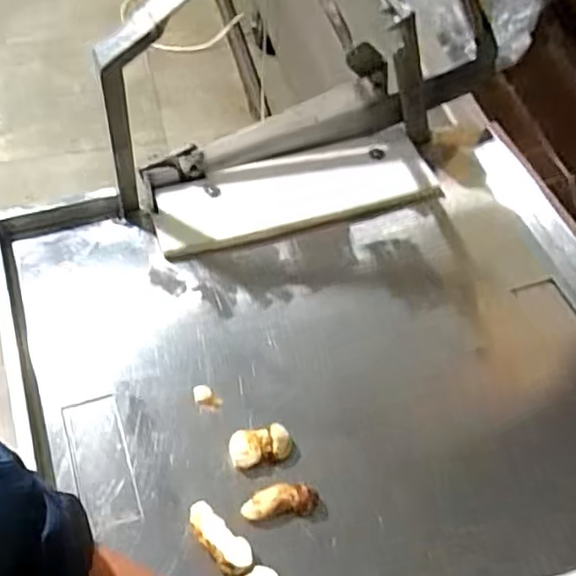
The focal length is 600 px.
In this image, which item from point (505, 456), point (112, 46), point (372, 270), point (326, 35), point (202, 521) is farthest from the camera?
point (326, 35)

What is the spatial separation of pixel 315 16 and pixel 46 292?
1684mm

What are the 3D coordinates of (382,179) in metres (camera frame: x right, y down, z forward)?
(0.097, -0.118, 0.729)

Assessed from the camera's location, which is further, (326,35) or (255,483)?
(326,35)

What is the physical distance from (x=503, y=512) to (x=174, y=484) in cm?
29.8

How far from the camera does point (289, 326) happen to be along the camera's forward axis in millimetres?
615

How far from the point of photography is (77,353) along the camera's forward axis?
0.571 metres

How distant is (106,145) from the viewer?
1821 mm

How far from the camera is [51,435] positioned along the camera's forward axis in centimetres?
51.9

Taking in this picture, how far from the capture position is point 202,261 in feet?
2.145

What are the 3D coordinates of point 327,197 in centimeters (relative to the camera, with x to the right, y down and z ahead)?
(3.6, -9.8, 71.0)

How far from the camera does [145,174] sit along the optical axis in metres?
0.673

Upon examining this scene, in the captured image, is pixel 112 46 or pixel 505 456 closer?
pixel 112 46

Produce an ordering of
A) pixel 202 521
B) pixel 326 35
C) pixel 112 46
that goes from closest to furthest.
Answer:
1. pixel 202 521
2. pixel 112 46
3. pixel 326 35

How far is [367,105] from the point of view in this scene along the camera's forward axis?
74.7cm

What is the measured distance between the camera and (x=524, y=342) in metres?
0.639

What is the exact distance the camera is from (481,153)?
0.784 meters

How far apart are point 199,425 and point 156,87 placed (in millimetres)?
1765

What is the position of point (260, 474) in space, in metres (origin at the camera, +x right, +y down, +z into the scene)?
(-0.028, 0.167, 0.519)

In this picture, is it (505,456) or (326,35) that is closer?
(505,456)

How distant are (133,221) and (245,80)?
5.115 ft

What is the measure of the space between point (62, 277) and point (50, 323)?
0.196ft
